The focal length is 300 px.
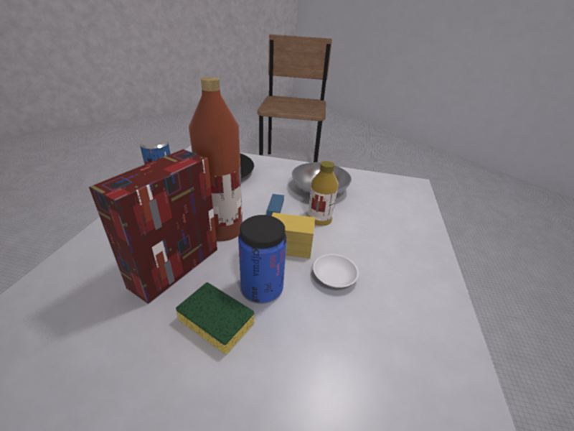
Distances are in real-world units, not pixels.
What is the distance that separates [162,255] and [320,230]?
1.128 ft

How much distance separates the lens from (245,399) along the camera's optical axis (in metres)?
0.39

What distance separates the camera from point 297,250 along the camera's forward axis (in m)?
0.61

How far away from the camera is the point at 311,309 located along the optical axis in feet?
1.68

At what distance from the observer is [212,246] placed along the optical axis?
59.9 cm

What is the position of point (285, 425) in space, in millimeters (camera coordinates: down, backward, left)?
(256, -371, 1)

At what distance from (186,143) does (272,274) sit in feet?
7.83

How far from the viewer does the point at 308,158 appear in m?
2.48

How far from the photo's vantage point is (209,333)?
0.44 meters

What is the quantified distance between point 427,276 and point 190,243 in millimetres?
452

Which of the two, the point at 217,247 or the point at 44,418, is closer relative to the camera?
the point at 44,418

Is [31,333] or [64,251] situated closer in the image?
[31,333]

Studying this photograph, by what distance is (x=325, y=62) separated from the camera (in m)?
2.07

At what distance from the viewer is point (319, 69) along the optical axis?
210.6 cm

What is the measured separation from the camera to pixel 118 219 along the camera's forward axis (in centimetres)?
40.7

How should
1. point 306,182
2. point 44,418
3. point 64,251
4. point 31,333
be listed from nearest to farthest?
1. point 44,418
2. point 31,333
3. point 64,251
4. point 306,182

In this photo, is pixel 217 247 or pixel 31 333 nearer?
pixel 31 333

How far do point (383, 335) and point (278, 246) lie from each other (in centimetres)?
21.9

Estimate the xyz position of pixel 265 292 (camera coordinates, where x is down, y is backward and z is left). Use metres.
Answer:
(0.125, -0.497, 0.036)

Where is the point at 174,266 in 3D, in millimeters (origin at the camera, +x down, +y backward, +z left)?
(89, -527, 195)

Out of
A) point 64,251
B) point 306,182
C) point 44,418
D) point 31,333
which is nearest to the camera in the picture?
point 44,418

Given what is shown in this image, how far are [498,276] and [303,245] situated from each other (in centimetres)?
135.6

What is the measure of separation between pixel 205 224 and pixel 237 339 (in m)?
0.21
